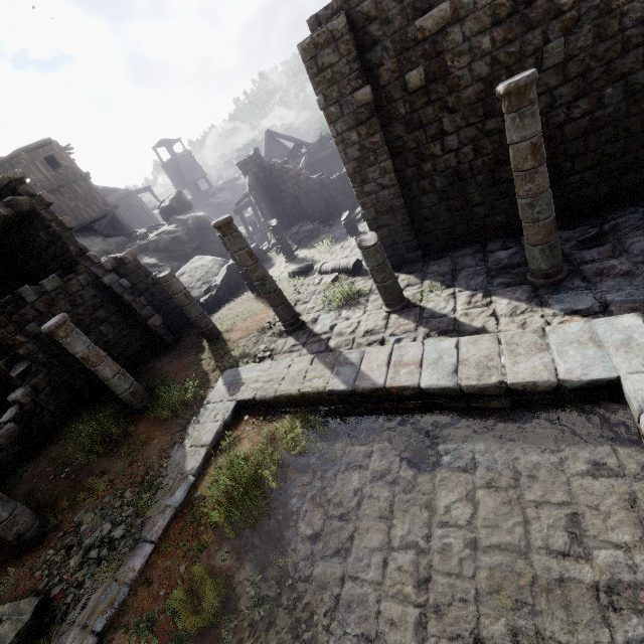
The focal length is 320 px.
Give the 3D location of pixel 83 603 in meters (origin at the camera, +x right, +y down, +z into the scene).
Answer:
(-4.06, 4.78, 5.47)

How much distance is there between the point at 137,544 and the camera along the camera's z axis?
19.9 feet

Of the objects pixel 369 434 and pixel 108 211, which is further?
pixel 108 211

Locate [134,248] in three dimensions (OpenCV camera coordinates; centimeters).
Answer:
(-1332, -525, 2286)

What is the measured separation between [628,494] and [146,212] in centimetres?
4842

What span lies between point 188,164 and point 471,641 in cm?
5426

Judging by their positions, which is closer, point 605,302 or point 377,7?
point 605,302

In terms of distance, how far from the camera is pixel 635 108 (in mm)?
7055

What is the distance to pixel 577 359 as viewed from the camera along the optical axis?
484 cm

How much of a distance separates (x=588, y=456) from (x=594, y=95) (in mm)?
7782

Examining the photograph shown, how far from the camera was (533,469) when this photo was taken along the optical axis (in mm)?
4496

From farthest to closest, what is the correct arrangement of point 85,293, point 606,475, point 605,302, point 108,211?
point 108,211
point 85,293
point 605,302
point 606,475

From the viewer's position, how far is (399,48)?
25.0 feet

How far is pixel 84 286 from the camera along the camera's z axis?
11.0 m

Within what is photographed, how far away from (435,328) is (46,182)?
30617mm

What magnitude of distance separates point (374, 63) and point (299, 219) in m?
14.1

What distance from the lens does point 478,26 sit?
702 centimetres

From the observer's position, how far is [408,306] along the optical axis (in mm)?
8633

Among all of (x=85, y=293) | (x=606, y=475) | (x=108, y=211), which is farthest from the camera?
(x=108, y=211)

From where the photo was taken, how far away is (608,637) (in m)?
3.07

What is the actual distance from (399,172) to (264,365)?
22.0 feet

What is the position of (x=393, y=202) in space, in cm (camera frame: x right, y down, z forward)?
(213, -353, 953)

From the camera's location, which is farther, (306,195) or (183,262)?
(183,262)
